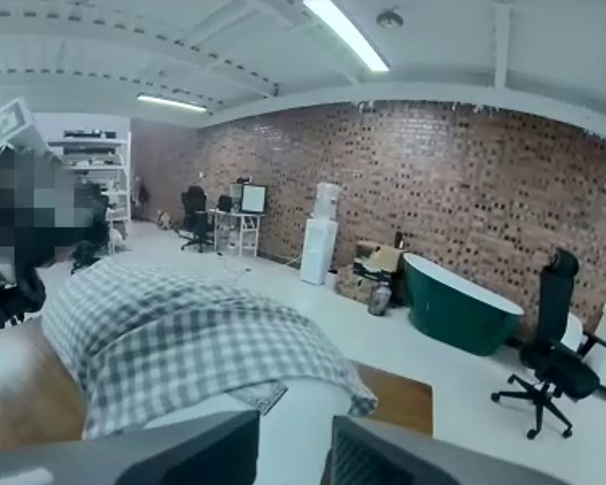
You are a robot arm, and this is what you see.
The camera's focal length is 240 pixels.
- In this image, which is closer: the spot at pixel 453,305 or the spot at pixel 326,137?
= spot at pixel 453,305
